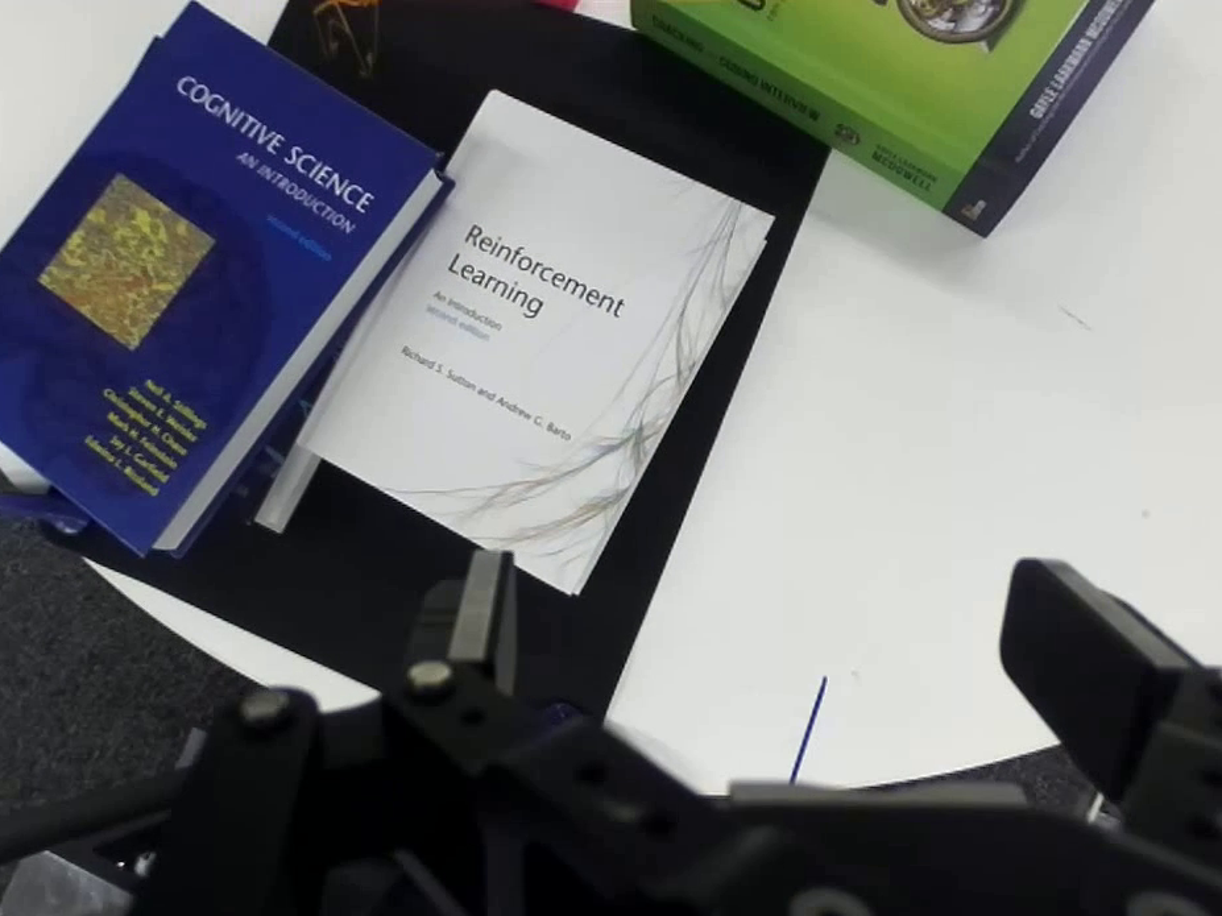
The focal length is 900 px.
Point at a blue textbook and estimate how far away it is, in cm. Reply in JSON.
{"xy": [127, 351], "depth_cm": 47.9}
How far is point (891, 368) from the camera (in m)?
0.516
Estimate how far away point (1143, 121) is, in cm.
52.0
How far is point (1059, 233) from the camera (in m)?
0.516
